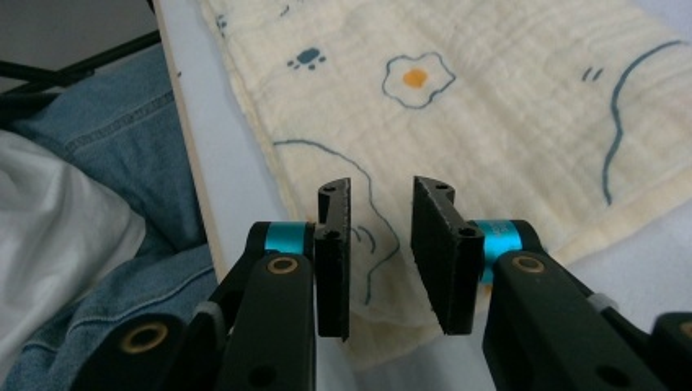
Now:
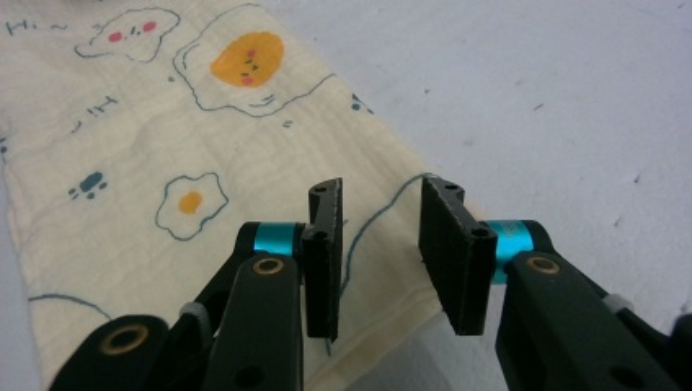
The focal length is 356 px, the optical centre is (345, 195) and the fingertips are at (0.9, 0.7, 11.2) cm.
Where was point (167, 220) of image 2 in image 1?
[394, 91]
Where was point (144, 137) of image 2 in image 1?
[357, 21]
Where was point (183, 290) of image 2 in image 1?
[424, 149]
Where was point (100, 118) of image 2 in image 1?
[307, 3]
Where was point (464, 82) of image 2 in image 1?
out of view
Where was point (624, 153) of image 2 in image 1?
out of view
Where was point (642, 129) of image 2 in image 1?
out of view
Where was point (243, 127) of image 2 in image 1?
[460, 5]
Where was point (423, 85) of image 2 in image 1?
out of view
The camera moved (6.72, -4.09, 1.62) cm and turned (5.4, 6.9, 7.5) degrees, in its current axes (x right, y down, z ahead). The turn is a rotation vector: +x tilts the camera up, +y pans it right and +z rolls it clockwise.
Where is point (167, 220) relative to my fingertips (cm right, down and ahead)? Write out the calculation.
Same point in image 1: (394, 91)
Lens distortion: small
Corrected for the turn = (394, 91) rotated by (-5.4, -6.9, -7.5) degrees = (339, 125)
Parallax in x = 339 - 167 = 172 px
Pixels from centre = 339 - 345 = -6 px
Depth = (focal length * move right - pixels from centre * move ahead) / parallax = (356 * 6.72 - (-6) * 1.62) / 172 = (2392.32 - (-9.72)) / 172 = 2402.04 / 172 = 14.0 cm
Right of the camera = (x - centre x) * depth / focal length = (167 - 345) * 14.0 / 356 = -7.0 cm
Down from the camera = (y - centre y) * depth / focal length = (220 - 195) * 14.0 / 356 = 1.0 cm
Offset = (right, down, depth) - fingertips = (-7.0, 1.0, 14.0) - (0.9, 0.7, 11.2) = (-7.9, 0.3, 2.8) cm
If I closed now, would that point be between the fingertips? no
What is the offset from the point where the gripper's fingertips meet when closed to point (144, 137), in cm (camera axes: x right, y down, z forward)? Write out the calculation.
Same point in image 1: (357, 21)
Lens distortion: small
Corrected for the turn = (357, 21) rotated by (-5.4, -6.9, -7.5) degrees = (295, 62)
Parallax in x = 295 - 144 = 151 px
Pixels from centre = 295 - 345 = -50 px
Depth = (focal length * move right - pixels from centre * move ahead) / parallax = (356 * 6.72 - (-50) * 1.62) / 151 = (2392.32 - (-81)) / 151 = 2473.32 / 151 = 16.4 cm
Right of the camera = (x - centre x) * depth / focal length = (144 - 345) * 16.4 / 356 = -9.3 cm
Down from the camera = (y - centre y) * depth / focal length = (137 - 195) * 16.4 / 356 = -2.7 cm
Offset = (right, down, depth) - fingertips = (-9.3, -2.7, 16.4) - (0.9, 0.7, 11.2) = (-10.2, -3.4, 5.2) cm
If I closed now, would that point be between the fingertips? no
